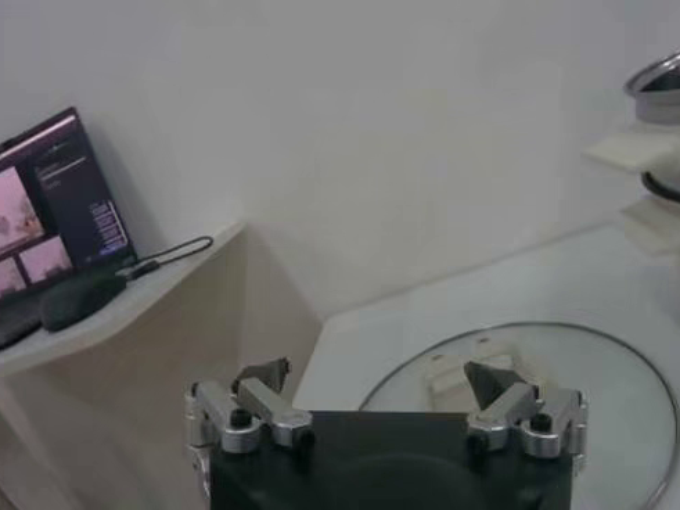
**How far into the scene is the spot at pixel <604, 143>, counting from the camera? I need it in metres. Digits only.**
0.322

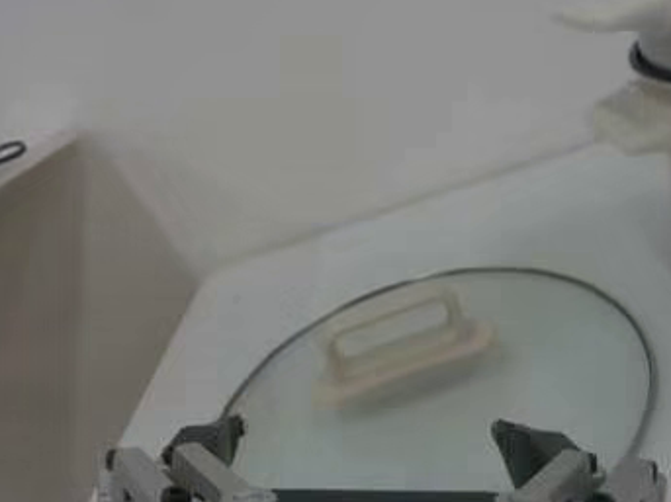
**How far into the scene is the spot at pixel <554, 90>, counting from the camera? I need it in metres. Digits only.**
0.632

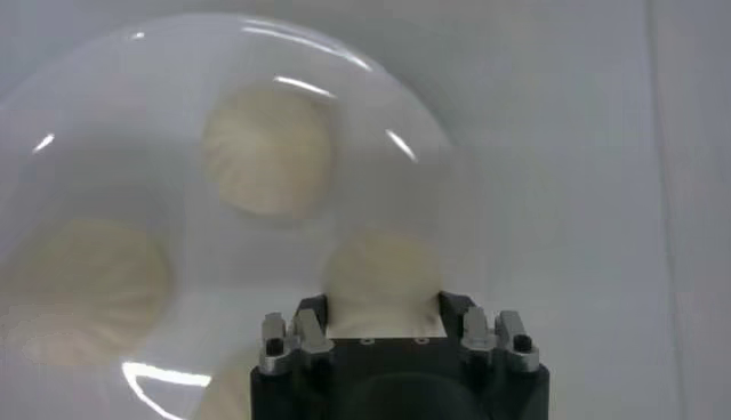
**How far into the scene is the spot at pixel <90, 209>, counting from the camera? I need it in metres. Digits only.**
0.226

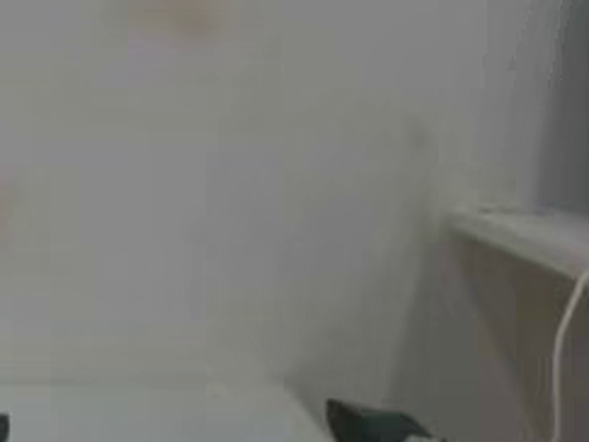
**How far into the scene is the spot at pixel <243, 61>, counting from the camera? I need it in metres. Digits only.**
0.631

